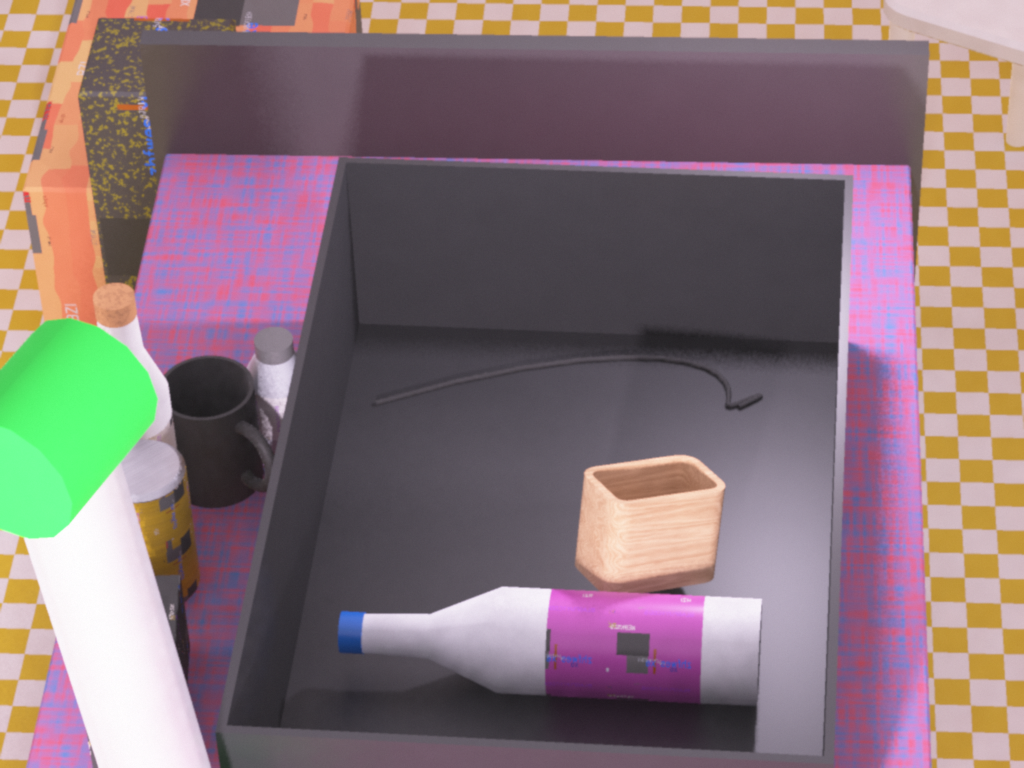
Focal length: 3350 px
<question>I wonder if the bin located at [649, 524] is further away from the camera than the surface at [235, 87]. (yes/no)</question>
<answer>No.</answer>
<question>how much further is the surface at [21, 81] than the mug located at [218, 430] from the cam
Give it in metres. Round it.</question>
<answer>1.9 metres.</answer>
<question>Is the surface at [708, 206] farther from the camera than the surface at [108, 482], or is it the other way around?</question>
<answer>The surface at [708, 206].</answer>
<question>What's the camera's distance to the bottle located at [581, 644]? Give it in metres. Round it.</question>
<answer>2.4 metres.</answer>
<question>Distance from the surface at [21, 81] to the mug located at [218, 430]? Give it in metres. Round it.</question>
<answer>1.9 metres.</answer>
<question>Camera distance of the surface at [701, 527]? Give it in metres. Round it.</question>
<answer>2.4 metres.</answer>
